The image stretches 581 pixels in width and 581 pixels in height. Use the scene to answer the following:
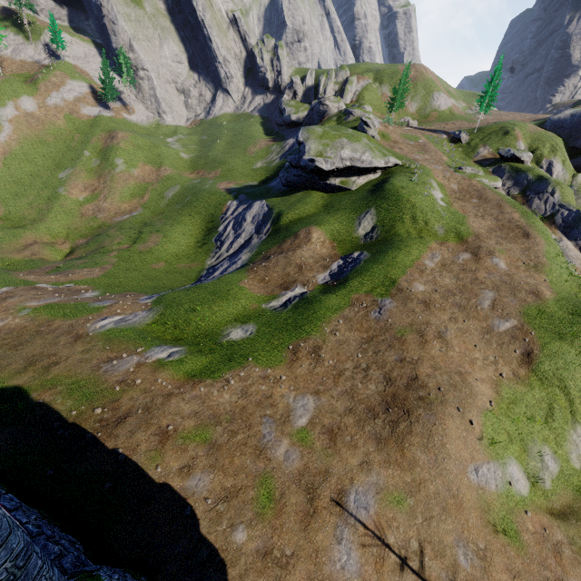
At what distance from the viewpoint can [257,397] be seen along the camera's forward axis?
653 inches

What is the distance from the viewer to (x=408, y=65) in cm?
5281

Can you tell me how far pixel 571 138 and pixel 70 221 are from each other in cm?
8398

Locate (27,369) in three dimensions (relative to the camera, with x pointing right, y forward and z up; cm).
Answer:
(-1617, 1788, -489)

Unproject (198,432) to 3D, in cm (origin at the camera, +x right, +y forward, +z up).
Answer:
(-458, 1445, -706)

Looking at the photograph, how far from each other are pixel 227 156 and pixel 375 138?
31.0 metres

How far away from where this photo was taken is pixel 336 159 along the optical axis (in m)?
36.2

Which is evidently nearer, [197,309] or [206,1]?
[197,309]

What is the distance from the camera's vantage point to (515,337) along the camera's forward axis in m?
19.4

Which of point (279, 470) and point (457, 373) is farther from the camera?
point (457, 373)

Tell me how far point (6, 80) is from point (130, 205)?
35.5 m

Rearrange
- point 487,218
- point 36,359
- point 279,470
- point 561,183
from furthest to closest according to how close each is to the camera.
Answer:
point 561,183, point 487,218, point 36,359, point 279,470

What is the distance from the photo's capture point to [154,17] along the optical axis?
228 ft

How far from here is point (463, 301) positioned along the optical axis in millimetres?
21703

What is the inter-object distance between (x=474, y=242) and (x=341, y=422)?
22119mm

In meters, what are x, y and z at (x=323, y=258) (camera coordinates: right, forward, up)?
(3.34, 29.31, 3.25)

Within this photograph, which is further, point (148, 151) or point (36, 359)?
point (148, 151)

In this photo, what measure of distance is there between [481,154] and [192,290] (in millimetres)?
48992

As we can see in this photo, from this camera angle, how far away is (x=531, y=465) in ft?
51.7

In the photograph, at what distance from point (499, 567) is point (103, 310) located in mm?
28804

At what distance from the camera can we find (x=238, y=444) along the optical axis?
14.2 meters

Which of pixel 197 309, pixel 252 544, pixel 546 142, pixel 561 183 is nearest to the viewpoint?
pixel 252 544

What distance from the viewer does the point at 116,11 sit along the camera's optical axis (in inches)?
2537
